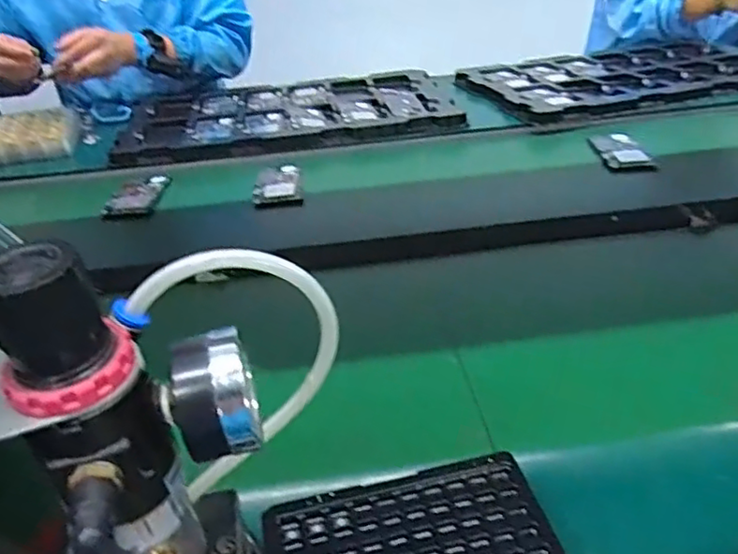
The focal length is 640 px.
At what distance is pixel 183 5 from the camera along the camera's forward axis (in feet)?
4.25

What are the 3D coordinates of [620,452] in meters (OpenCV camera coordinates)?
(0.175, 0.122, 0.446)

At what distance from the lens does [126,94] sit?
1.32m

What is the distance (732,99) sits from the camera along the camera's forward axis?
1025 mm

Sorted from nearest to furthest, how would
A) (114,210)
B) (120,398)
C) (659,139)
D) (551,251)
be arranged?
(120,398) → (551,251) → (114,210) → (659,139)

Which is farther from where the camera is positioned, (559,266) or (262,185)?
(262,185)

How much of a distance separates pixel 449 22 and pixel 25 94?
4.800ft

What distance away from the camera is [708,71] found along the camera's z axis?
116.1 cm

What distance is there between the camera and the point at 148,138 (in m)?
1.06

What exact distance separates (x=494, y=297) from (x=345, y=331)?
0.613 feet

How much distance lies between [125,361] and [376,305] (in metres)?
0.57

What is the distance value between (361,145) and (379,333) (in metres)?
0.36

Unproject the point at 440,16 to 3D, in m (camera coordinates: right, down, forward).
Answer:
(0.250, -0.909, 2.239)

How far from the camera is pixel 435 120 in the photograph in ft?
3.40

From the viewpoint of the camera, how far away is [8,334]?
0.565 feet

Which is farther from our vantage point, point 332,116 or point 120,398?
point 332,116

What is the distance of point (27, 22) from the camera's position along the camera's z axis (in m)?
1.29

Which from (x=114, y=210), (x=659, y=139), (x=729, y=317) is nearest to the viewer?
(x=729, y=317)

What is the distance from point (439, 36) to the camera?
89.51 inches

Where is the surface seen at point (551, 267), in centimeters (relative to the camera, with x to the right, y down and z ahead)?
(21.8, -1.2, 76.9)

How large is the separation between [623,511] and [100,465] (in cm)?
34.1

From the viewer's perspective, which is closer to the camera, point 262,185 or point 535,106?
point 262,185

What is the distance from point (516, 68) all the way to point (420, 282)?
0.68 metres
